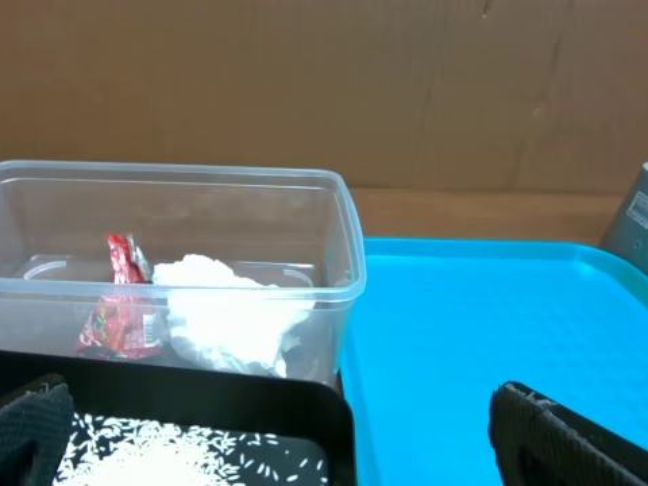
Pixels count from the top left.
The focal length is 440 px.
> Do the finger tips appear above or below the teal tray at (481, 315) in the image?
Below.
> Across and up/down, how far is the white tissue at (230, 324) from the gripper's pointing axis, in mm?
Left: 31 mm, down: 83 mm.
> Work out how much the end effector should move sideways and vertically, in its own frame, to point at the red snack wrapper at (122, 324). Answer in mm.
Left: 95 mm, down: 83 mm.
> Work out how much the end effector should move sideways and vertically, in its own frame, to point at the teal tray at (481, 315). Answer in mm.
Right: 171 mm, down: 150 mm.
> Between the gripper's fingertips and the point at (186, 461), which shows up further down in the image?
The point at (186, 461).
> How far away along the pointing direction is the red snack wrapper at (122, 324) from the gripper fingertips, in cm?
Around 13.9 cm.
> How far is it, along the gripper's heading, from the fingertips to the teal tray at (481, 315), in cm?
Around 24.4 cm.
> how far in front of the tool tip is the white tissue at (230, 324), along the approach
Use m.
Around 0.139 m.
